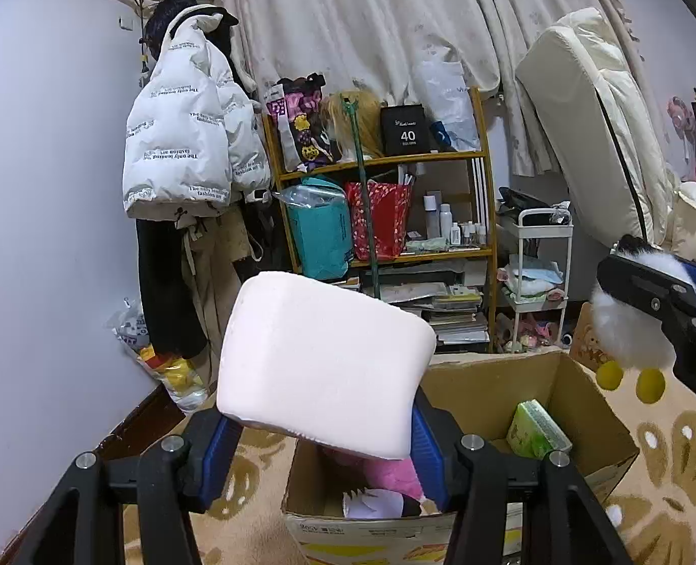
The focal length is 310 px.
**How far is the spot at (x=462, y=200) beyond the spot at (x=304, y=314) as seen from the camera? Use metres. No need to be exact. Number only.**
1.04

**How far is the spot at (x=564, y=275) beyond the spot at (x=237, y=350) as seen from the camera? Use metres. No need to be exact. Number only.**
0.78

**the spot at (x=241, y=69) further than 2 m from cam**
No.

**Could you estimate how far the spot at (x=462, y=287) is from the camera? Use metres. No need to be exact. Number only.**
1.08

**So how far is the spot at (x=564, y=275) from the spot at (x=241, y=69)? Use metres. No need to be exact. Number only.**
1.35

